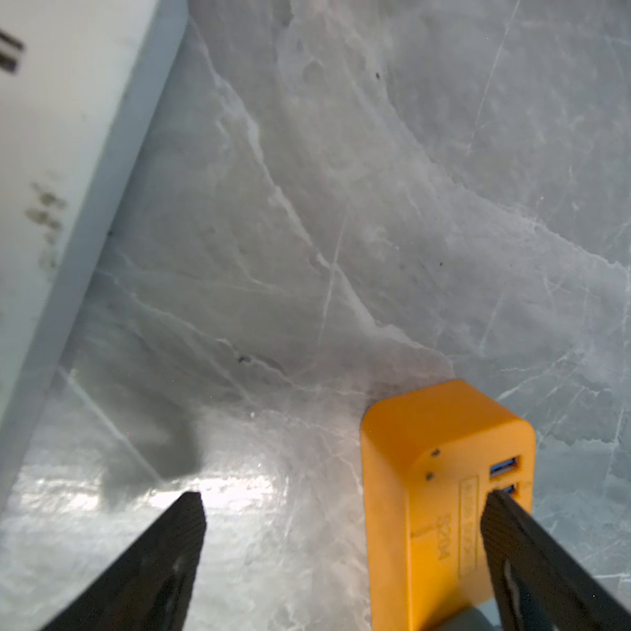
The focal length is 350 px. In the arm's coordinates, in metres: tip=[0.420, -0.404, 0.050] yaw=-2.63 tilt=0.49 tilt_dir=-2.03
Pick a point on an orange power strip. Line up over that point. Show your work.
Orange power strip: at (404, 492)
Spot straight below the gripper: (313, 452)
Gap right in the picture ≈ 0.016 m
Gap up in the picture ≈ 0.001 m
Picture right, in the arm's axes = (cos(yaw), sin(yaw)) = (cos(-2.63), sin(-2.63)) = (-0.872, -0.490)
Picture up, in the arm's axes = (-sin(yaw), cos(yaw)) = (0.490, -0.872)
Move = gap right × picture right + gap up × picture up = 0.016 × (-0.872, -0.490) + 0.001 × (0.490, -0.872) = (-0.013, -0.009) m
New position = tip + move = (0.420, -0.404) + (-0.013, -0.009) = (0.407, -0.413) m
Distance to move = √((-0.013)² + (-0.009)²) = 0.016 m
Lined up before the move (within 0.02 m)? 0.016 < 0.02, so yes
